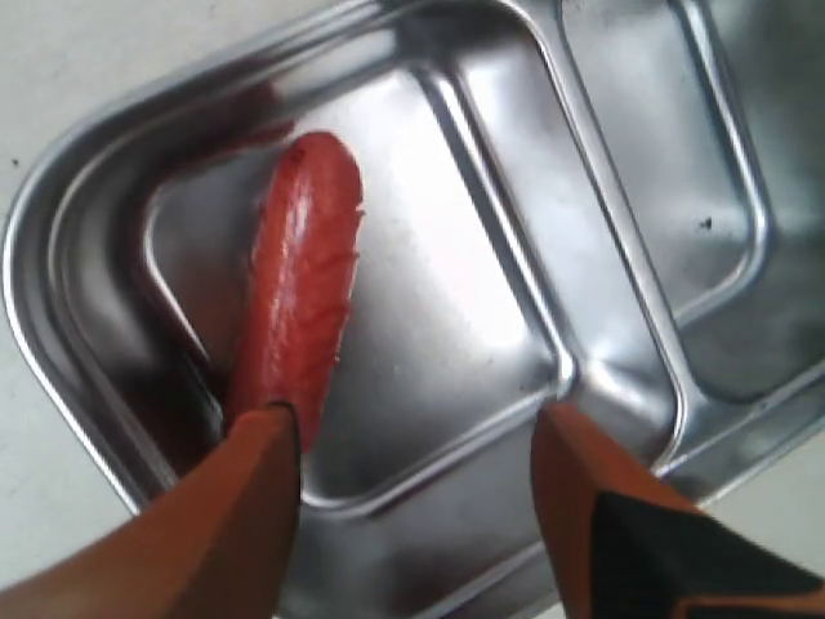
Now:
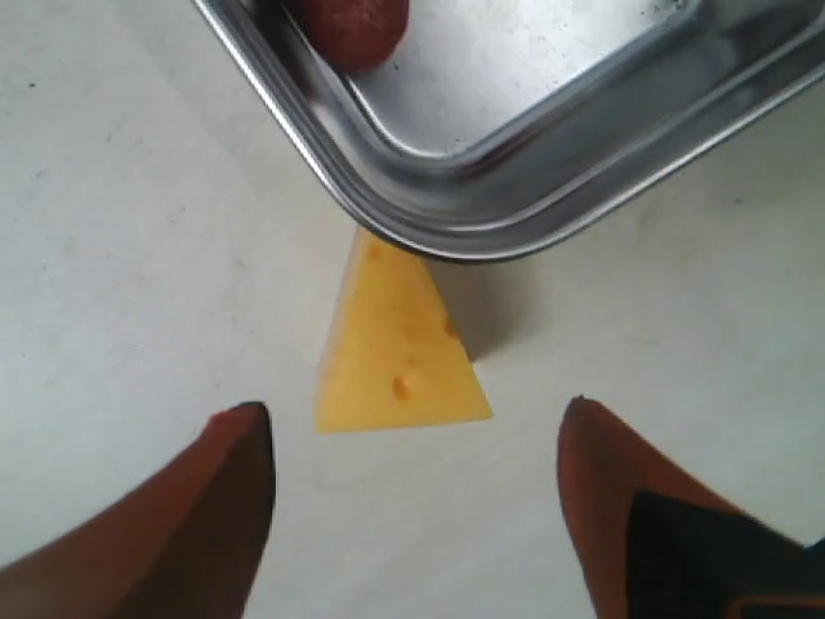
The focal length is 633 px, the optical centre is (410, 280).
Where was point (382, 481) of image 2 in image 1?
out of view
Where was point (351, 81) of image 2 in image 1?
hidden
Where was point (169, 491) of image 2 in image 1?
on the gripper
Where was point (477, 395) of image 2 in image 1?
out of view
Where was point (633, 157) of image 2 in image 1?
[506, 593]
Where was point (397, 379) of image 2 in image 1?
out of view
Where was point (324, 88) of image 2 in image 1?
hidden
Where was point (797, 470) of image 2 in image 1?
out of view
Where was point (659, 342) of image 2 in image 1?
out of view
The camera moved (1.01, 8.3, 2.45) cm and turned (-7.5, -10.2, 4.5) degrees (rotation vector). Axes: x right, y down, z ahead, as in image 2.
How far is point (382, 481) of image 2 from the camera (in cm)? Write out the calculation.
Same point in image 1: out of view, so can't triangulate
Estimated depth ~ 21.8 cm
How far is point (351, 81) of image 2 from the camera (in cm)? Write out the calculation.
Same point in image 1: hidden, so can't triangulate
Estimated depth ~ 18.2 cm
